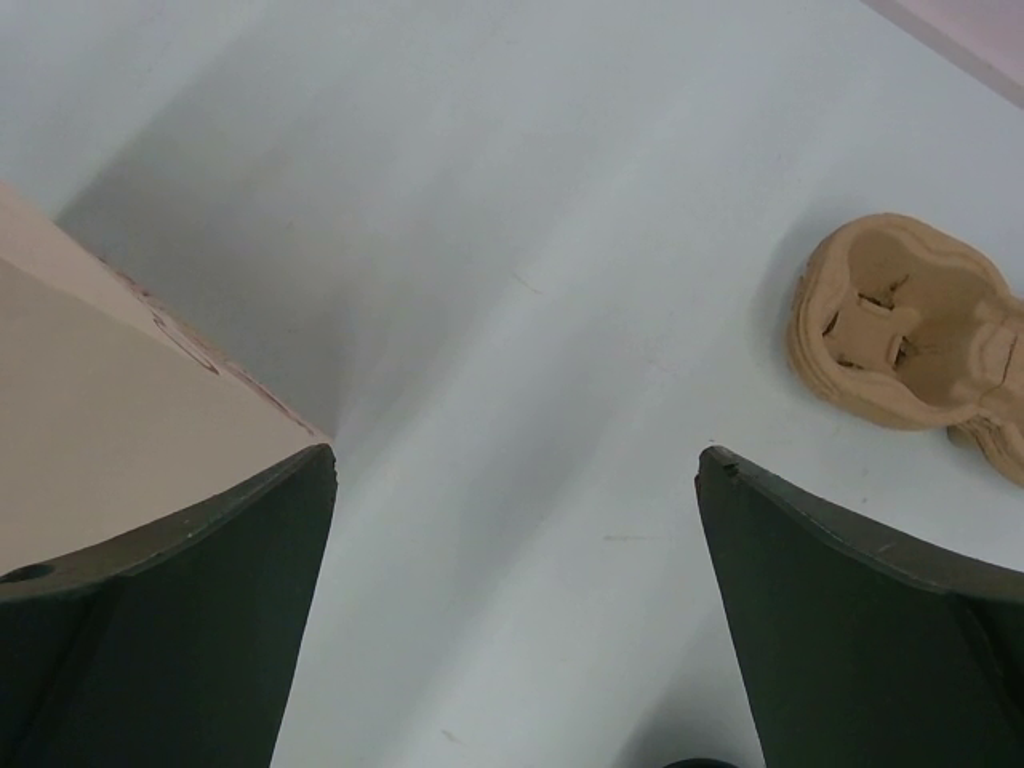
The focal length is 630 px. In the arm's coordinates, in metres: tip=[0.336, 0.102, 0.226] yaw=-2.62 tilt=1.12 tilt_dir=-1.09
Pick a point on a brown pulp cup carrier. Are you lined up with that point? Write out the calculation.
Brown pulp cup carrier: pixel (908, 324)
Where the gripper would land, going straight down: (490, 501)
Offset right in the image ≈ 0.240 m
Offset up in the image ≈ 0.099 m
Image right, in the arm's axes = (cos(yaw), sin(yaw)) = (cos(-2.62), sin(-2.62)) = (-0.867, -0.498)
Image up, in the arm's axes = (-sin(yaw), cos(yaw)) = (0.498, -0.867)
Move = offset right × image right + offset up × image up = 0.240 × (-0.867, -0.498) + 0.099 × (0.498, -0.867) = (-0.159, -0.205) m
Target = tip + move = (0.336, 0.102) + (-0.159, -0.205) = (0.177, -0.103) m
Distance to move = √((-0.159)² + (-0.205)²) = 0.259 m
Lined up (within 0.02 m)? 0.259 ≥ 0.02, so no
